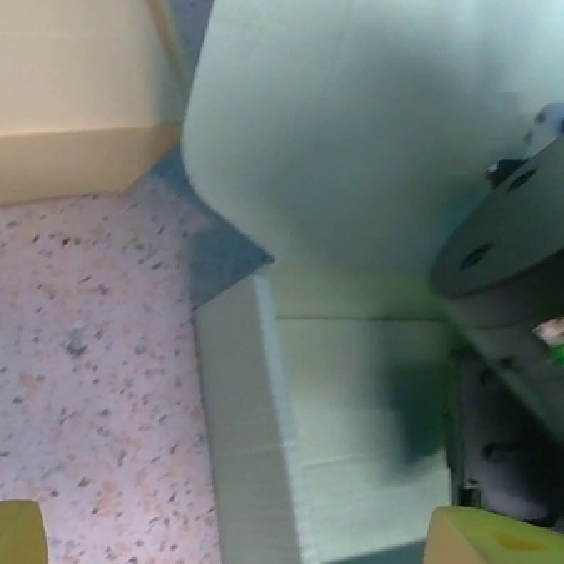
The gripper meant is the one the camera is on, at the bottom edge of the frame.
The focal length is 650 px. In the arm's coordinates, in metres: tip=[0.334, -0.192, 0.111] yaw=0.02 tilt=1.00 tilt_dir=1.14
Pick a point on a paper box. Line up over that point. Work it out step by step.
Paper box: pixel (391, 40)
Going straight down, the gripper lands at: (24, 545)
Offset right in the picture ~ 0.057 m
Offset up in the picture ~ 0.129 m
Picture right, in the arm's axes = (cos(yaw), sin(yaw)) = (cos(0.02), sin(0.02)) = (1.000, 0.020)
Picture up, in the arm's axes = (-sin(yaw), cos(yaw)) = (-0.020, 1.000)
Move = offset right * picture right + offset up * picture up = 0.057 * (1.000, 0.020) + 0.129 * (-0.020, 1.000) = (0.054, 0.130) m
Target = tip + move = (0.334, -0.192) + (0.054, 0.130) = (0.388, -0.062) m
Distance to move = sqrt(0.054**2 + 0.130**2) = 0.141 m
Lined up before the move (within 0.02 m)? 0.141 >= 0.02, so no
